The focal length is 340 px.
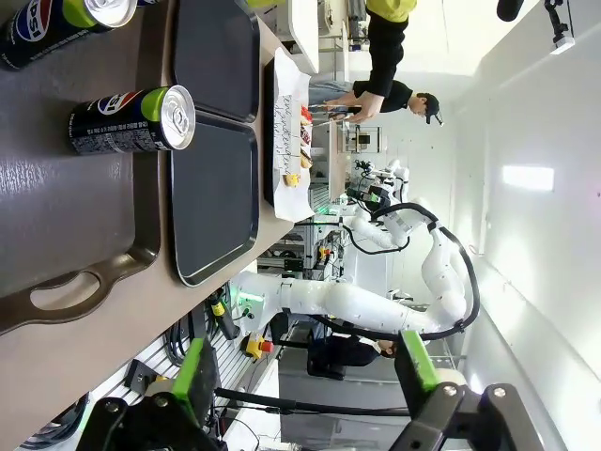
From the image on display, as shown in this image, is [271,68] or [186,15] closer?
[186,15]

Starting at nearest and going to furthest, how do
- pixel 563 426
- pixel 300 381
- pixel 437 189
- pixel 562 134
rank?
pixel 563 426 → pixel 562 134 → pixel 300 381 → pixel 437 189

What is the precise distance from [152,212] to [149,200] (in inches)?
0.58

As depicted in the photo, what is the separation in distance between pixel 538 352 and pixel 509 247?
1.256m

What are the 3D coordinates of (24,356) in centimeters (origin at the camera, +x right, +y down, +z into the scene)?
(-23.7, 10.9, 20.8)

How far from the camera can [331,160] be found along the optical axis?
2.663 meters

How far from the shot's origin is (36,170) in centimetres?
22.4

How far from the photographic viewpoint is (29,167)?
21.7 centimetres

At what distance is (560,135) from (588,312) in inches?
57.61

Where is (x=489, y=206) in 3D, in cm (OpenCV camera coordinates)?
(233.3, -28.9, 375.3)

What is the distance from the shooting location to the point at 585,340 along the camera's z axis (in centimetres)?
165.9

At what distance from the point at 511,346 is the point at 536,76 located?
2.660 m

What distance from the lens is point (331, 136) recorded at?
103.15 inches

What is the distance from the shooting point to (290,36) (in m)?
1.120

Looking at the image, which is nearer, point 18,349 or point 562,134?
point 18,349

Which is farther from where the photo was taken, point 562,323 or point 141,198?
point 562,323

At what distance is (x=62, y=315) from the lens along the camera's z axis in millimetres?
229

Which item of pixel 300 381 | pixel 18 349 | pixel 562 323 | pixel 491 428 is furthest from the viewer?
pixel 300 381

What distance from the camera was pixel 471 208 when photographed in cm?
444.3

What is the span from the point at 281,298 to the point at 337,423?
119.51 inches

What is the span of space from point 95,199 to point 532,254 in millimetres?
3353

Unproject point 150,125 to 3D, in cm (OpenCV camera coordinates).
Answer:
(-10.9, -7.6, 22.5)

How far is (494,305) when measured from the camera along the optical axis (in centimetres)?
335.7
